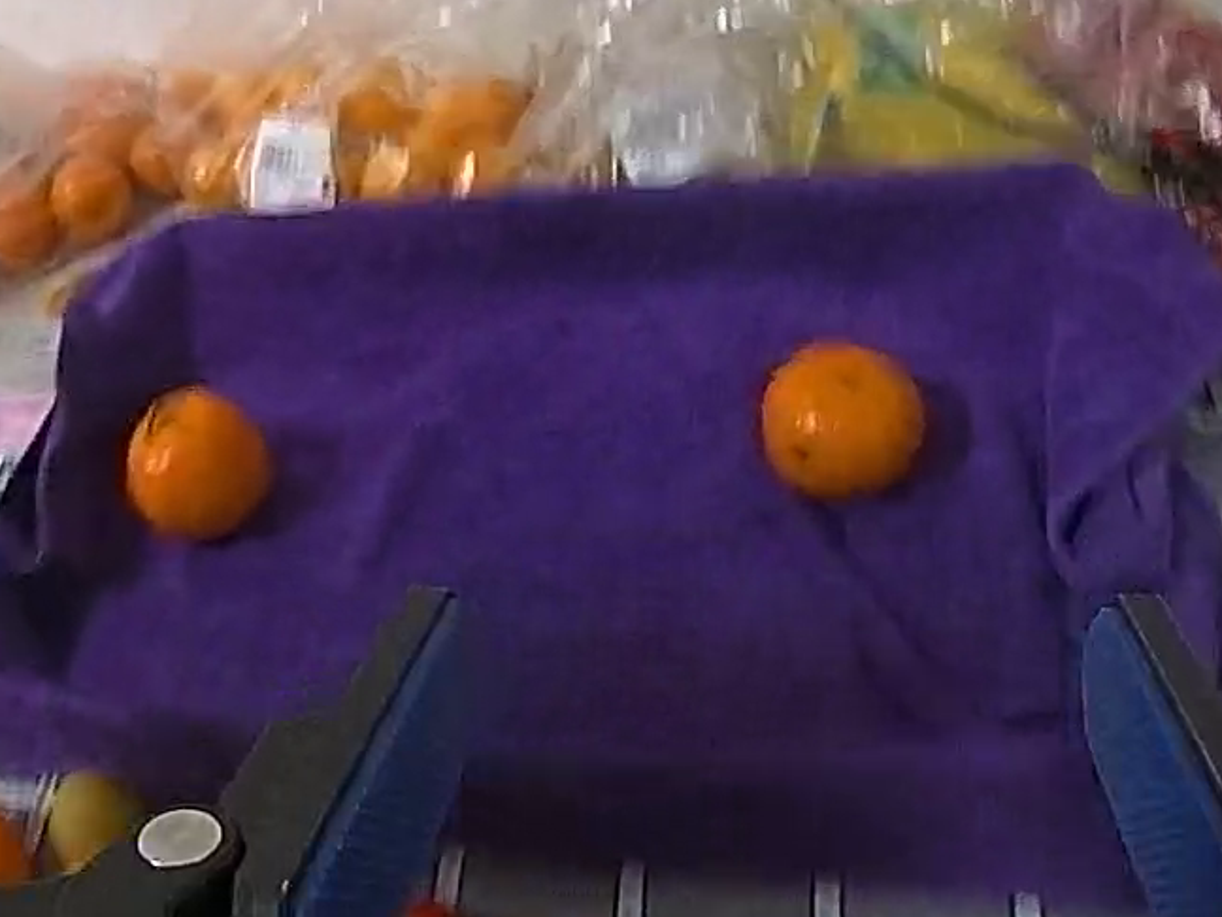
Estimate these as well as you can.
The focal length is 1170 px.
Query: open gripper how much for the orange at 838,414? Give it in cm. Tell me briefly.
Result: I'd say 4.3 centimeters.
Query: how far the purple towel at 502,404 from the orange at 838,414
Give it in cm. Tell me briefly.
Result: It's about 11.5 centimeters.
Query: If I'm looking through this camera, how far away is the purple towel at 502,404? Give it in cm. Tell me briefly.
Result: The purple towel at 502,404 sits about 35.1 centimeters away.
